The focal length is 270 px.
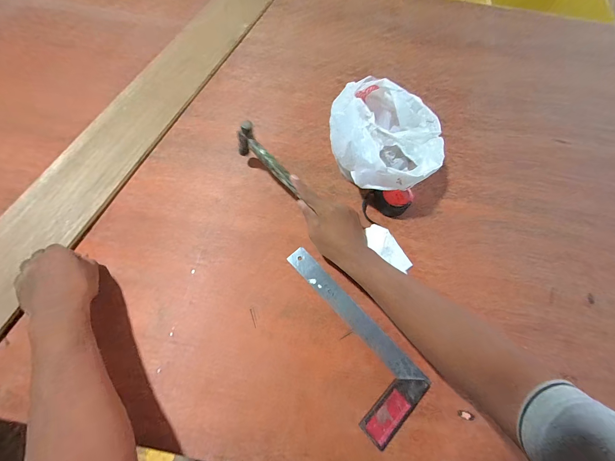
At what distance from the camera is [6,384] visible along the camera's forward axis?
40.2 centimetres

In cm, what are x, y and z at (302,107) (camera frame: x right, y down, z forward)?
(-1.1, -28.7, 62.6)

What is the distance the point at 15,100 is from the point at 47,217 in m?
0.316

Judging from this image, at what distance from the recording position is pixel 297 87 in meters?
0.656

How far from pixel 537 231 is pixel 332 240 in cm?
43.7

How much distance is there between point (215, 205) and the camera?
0.519 metres

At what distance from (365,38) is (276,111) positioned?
0.360 m

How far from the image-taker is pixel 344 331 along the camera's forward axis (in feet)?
1.464

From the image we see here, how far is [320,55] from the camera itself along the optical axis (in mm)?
708

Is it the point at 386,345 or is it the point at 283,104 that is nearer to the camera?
the point at 386,345

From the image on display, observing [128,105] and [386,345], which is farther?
[128,105]

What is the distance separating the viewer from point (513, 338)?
1.505ft

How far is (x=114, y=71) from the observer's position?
25.06 inches

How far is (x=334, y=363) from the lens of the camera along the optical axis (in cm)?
43.2

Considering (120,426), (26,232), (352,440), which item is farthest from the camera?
(26,232)

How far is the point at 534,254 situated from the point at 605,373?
214 mm

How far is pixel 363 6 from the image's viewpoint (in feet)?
2.620

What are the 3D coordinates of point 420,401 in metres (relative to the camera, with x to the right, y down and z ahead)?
(0.177, 0.268, 0.421)

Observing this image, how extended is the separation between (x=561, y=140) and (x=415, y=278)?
0.550 meters

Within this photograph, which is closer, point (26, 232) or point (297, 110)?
point (26, 232)

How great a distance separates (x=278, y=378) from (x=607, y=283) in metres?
0.626

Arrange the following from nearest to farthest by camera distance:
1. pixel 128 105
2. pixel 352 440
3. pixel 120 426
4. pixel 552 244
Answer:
pixel 120 426 < pixel 352 440 < pixel 552 244 < pixel 128 105

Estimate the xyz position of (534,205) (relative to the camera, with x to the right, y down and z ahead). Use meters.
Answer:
(0.470, -0.051, 0.557)
